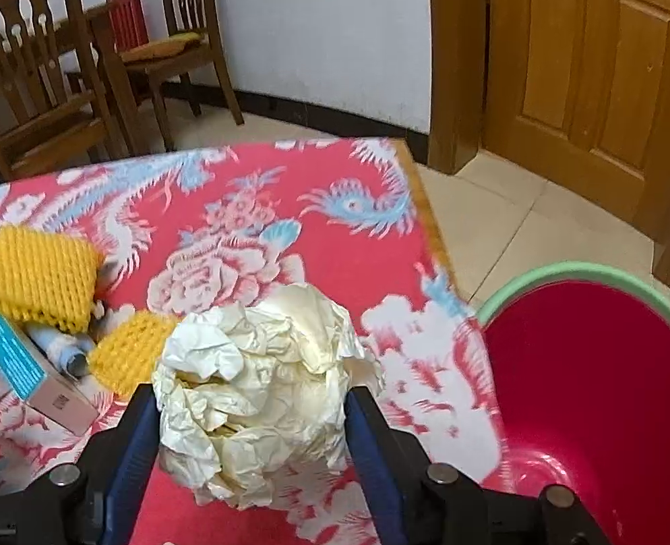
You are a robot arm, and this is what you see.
### Compute the depth of the teal-and-white box in camera coordinates. I need it in centimetres. Format: JSON
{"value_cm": 16.1}

### The spot at pixel [373, 295] — depth (centimetres)? Format: JSON
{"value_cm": 26.3}

### Does the spot at pixel [476, 379] appear closer to the camera than the spot at pixel [399, 104] in this picture? Format: JSON
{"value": true}

